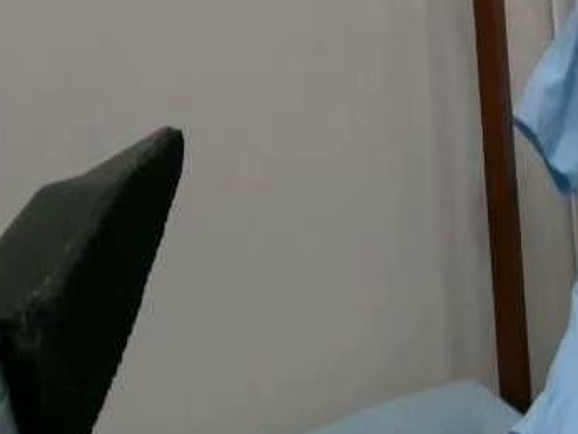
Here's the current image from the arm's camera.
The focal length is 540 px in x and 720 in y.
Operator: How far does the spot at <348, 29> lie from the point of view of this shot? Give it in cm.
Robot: The depth is 78.6 centimetres.
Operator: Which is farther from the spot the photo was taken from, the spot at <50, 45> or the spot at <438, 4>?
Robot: I think the spot at <438, 4>.
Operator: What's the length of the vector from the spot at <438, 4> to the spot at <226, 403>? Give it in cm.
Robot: That's roughly 59.0 centimetres.
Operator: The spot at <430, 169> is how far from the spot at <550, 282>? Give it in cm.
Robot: roughly 38.0 centimetres
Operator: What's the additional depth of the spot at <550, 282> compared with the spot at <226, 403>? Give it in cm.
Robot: I'd say 37.4 centimetres.
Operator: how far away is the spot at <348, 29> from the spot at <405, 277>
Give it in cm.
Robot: About 29.6 centimetres.
